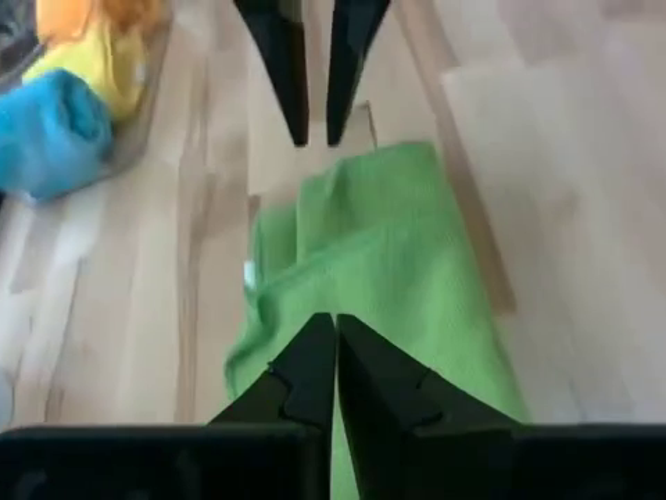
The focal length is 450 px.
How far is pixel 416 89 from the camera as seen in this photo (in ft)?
0.916

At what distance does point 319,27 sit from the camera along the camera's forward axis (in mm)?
348

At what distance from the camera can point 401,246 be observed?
0.649ft

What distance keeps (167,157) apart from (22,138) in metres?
0.108

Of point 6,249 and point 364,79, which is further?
point 6,249

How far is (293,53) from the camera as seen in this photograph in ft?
0.589

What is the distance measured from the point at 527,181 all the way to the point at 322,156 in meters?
0.118

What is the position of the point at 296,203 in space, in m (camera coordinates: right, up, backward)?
(-0.021, 0.026, -0.251)

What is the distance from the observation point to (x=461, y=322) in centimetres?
17.4

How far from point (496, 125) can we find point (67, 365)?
29.4cm

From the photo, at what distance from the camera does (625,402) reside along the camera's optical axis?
0.168m

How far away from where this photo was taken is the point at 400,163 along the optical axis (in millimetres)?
233

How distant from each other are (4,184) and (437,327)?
0.368 metres

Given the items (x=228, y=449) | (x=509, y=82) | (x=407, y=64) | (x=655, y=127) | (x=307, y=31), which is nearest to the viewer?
(x=228, y=449)

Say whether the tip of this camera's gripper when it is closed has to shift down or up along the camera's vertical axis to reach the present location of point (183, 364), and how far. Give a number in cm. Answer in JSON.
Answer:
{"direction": "down", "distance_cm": 4.4}

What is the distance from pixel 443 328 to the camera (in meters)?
0.176

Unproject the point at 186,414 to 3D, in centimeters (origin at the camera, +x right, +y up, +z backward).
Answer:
(-7.6, -8.6, -22.7)

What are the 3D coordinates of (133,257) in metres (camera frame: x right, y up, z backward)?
(-0.138, -0.005, -0.300)

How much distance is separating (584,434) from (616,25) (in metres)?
0.281

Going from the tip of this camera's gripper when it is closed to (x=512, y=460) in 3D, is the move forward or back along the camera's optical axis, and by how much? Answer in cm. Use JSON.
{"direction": "back", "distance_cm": 7.3}

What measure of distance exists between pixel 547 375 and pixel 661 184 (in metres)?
0.097

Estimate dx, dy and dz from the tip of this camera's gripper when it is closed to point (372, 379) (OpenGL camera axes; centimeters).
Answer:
(0.6, -0.1, 3.8)

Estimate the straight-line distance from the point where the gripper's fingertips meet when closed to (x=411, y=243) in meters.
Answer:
0.097

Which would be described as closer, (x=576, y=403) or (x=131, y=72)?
(x=576, y=403)

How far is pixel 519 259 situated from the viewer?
20.7 cm

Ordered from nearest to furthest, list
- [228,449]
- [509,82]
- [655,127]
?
[228,449]
[655,127]
[509,82]

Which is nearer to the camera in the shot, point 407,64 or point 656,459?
point 656,459
